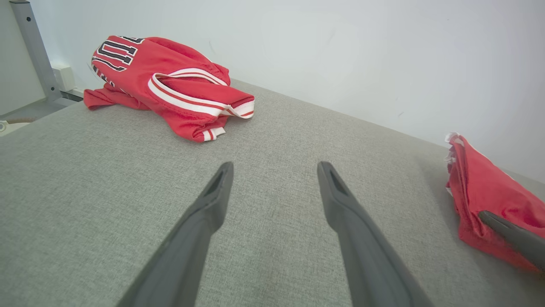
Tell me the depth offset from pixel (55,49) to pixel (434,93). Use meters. -0.123 metres
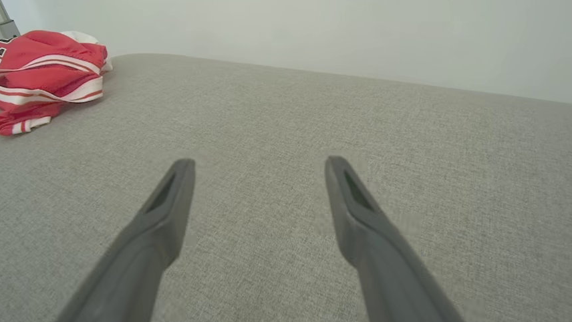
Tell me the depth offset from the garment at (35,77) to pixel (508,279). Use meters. -0.182 metres
